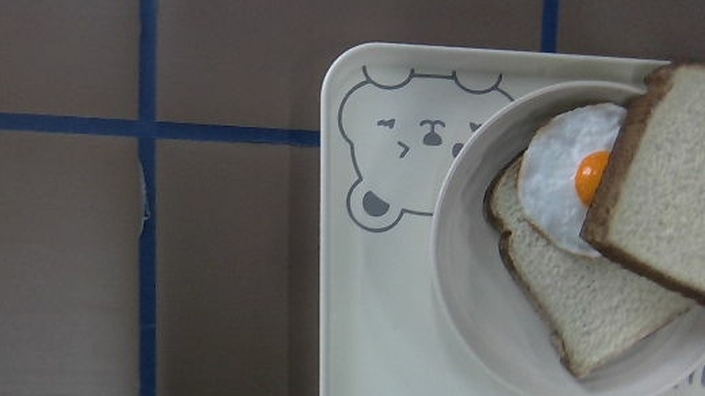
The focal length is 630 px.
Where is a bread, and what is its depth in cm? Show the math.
Pixel: (598, 307)
Opposite edges: (488, 217), (636, 341)
Span in the image = √((636 - 488)² + (341 - 217)²) = 193 px
Actual span ≈ 11.1 cm
Distance from the camera = focal length · actual span / span in the image = 630 · 11.1 / 193 = 36.2 cm
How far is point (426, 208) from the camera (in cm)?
39.8
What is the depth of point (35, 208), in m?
0.386
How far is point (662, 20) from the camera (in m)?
0.404
